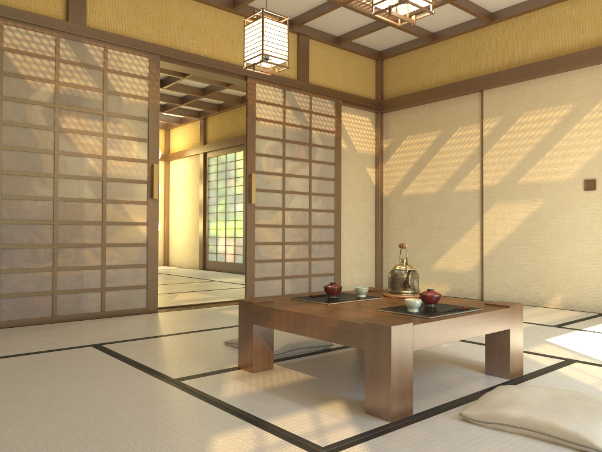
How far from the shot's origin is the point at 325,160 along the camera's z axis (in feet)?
19.4

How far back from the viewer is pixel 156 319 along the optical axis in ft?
13.6

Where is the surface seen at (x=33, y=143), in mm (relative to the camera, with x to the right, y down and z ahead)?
(-2022, -624, 3936)

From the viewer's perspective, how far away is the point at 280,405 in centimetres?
208

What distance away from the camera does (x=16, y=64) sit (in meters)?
3.86

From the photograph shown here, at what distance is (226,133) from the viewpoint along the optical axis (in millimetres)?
9415

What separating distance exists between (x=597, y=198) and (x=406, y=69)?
2703mm

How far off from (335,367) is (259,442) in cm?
102

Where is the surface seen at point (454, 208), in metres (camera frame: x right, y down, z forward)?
(1.72, -0.19, 5.83)

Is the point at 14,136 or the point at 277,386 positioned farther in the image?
the point at 14,136

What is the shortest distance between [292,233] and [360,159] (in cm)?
149

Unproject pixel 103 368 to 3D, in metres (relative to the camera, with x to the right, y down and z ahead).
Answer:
(-1.00, 0.72, 2.64)

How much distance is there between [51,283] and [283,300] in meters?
2.24

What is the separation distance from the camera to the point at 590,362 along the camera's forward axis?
111 inches

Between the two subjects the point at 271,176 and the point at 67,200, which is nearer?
the point at 67,200

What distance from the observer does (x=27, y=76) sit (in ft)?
12.8

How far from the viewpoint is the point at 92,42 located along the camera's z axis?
13.8 feet

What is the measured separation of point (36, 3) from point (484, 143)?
14.3 feet

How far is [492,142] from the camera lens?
5.47 metres

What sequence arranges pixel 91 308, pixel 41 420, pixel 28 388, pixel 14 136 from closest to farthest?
1. pixel 41 420
2. pixel 28 388
3. pixel 14 136
4. pixel 91 308

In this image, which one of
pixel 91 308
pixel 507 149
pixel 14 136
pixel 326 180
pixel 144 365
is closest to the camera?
pixel 144 365

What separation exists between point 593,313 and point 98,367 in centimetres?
404

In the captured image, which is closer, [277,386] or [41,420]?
[41,420]
